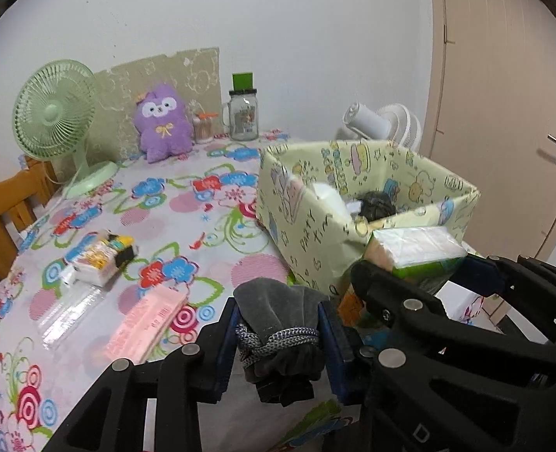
Question: Quick check: how far is the spot at pixel <229, 393> from the spot at pixel <204, 281>? (in cm)
Answer: 11.6 centimetres.

Question: Of the spot at pixel <394, 107> and the spot at pixel <364, 158>, which lies nearer to the camera?
Answer: The spot at pixel <364, 158>.

Question: The spot at pixel <320, 172> is how far from the camera? (in cm)
Answer: 27.7 centimetres.

Question: Which is nearer to the camera, would you say: the spot at pixel <204, 281> or the spot at pixel <347, 379>?
Answer: The spot at pixel <347, 379>.

Question: camera to the spot at pixel <229, 393> distance pls
(in cm)
Answer: 14.0 centimetres.

Question: Roughly how far is the spot at pixel <364, 158> from the spot at pixel <320, 172> in the actual scene? (in cm)
Answer: 7.0 centimetres.

Question: quick q: the spot at pixel <316, 151> under 11 centimetres from the cam? Answer yes or no.
Answer: No.

Question: Q: distance between the spot at pixel <347, 379> and the spot at pixel <316, 151>? (in cm)
Answer: 24.1 centimetres.

